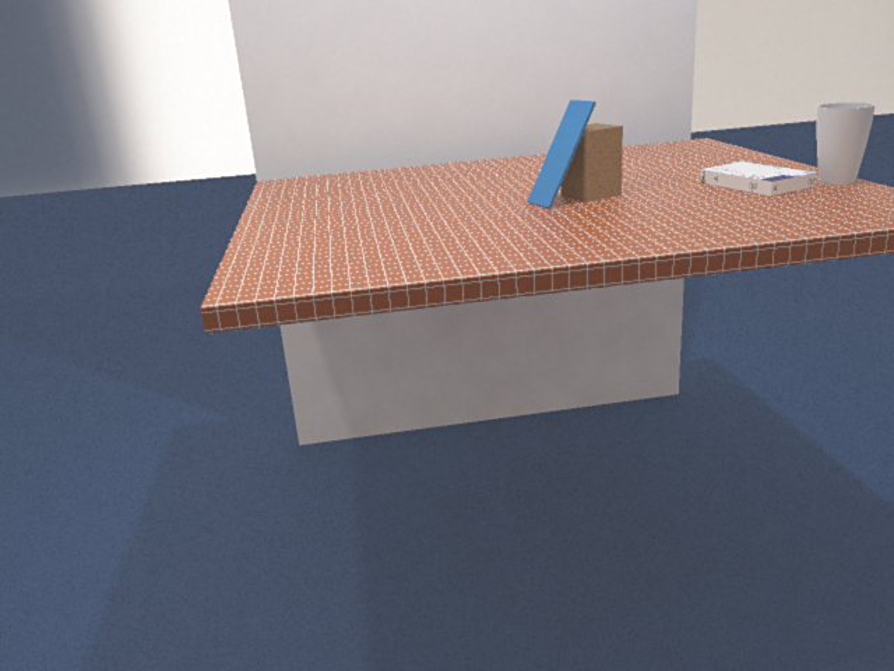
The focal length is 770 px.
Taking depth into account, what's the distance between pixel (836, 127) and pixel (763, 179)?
around 12 cm

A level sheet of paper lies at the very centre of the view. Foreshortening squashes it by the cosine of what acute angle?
around 68 degrees

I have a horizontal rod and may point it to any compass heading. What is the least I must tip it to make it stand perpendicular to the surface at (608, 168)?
around 0 degrees

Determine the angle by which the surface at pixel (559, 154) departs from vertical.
around 31 degrees

